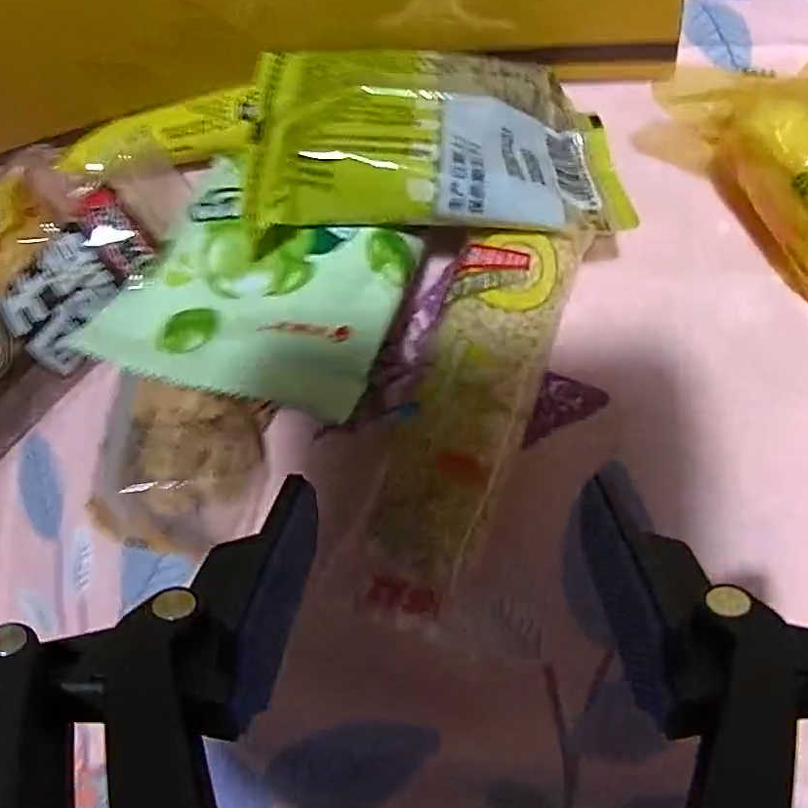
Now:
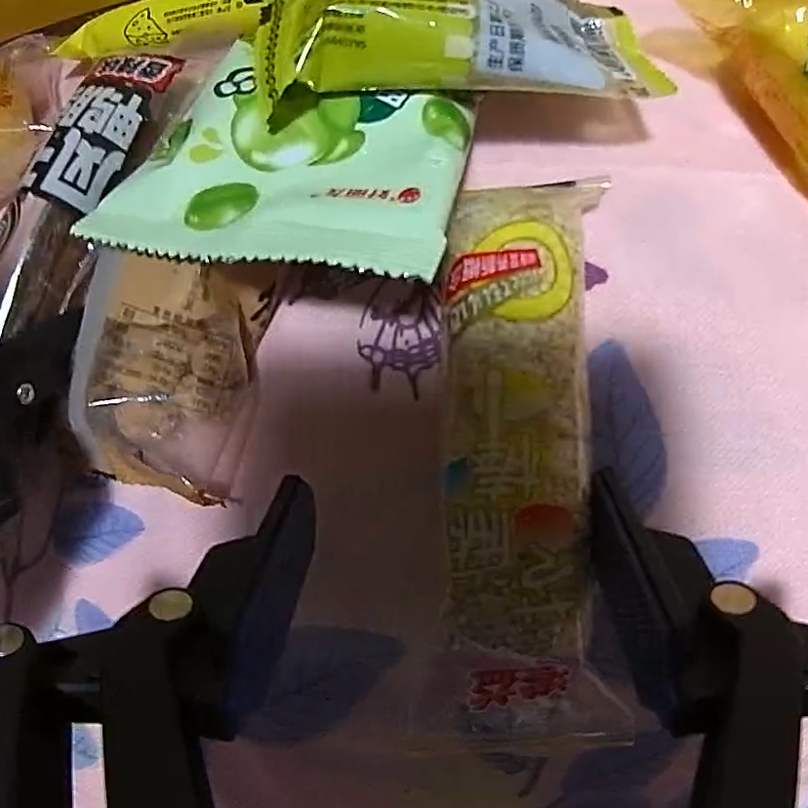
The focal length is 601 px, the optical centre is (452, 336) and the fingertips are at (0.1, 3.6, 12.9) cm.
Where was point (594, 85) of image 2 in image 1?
[555, 222]
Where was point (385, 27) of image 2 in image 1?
[352, 172]
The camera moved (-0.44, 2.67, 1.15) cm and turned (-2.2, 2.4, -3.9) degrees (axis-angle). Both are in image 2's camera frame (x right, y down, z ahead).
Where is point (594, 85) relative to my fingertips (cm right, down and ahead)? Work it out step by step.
In image 1: (555, 222)
Lens distortion: too large to triangulate
Estimated depth: about 12.8 cm
Right of the camera: about 3.3 cm
Down from the camera: about -5.8 cm
From the fingertips = (right, down, depth) - fingertips = (3.3, -5.8, 12.8) - (0.1, 3.6, 12.9) = (3.2, -9.4, -0.1) cm
Between the fingers? no
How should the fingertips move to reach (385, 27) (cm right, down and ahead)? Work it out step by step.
In image 1: (352, 172)
Lens distortion: too large to triangulate
Estimated depth: about 11.9 cm
Right of the camera: about -1.5 cm
Down from the camera: about -6.8 cm
From the fingertips = (right, down, depth) - fingertips = (-1.5, -6.8, 11.9) - (0.1, 3.6, 12.9) = (-1.6, -10.4, -1.0) cm
Between the fingers? no
